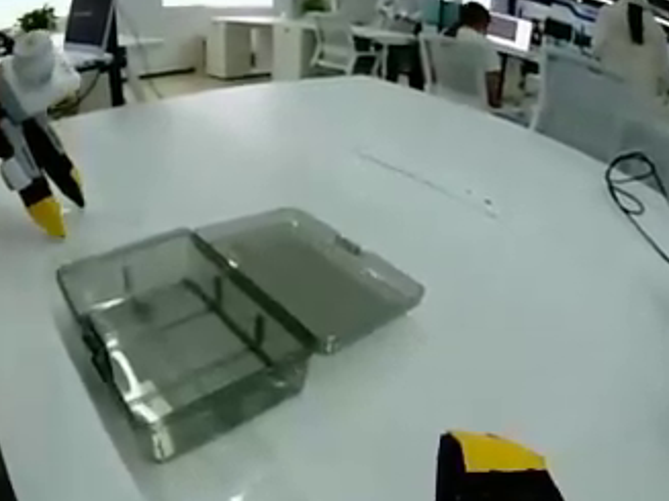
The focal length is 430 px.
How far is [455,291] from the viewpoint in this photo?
39.1cm

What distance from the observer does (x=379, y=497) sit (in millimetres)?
214

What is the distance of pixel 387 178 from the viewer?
0.595m

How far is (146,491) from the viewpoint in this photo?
19.0cm

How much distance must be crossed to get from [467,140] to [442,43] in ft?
5.060

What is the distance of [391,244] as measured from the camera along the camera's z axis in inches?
17.58

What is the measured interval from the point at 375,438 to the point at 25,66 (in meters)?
0.392

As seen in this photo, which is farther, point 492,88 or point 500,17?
point 500,17

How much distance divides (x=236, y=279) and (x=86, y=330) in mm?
111

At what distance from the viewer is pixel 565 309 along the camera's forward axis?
0.387 m

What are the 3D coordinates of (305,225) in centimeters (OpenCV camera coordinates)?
(-2.6, -2.3, 40.0)

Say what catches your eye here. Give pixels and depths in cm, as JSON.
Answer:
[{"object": "box", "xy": [193, 328], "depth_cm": 30.2}]

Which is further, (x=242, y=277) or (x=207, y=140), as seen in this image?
(x=207, y=140)

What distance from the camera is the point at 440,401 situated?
0.919 feet

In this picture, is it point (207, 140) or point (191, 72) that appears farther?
point (191, 72)

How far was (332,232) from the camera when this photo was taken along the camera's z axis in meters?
0.387

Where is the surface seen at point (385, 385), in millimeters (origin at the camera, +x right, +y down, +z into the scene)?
(38, 91, 288)

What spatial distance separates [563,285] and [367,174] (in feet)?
0.997
